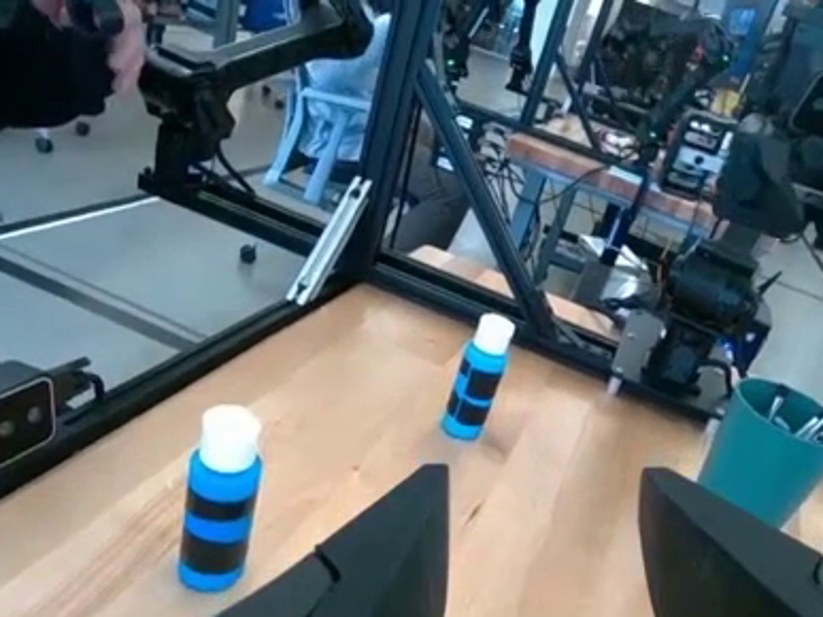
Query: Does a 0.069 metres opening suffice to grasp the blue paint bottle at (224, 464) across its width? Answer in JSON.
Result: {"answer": true}
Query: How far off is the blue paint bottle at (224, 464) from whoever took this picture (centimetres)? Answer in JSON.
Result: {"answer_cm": 32.5}
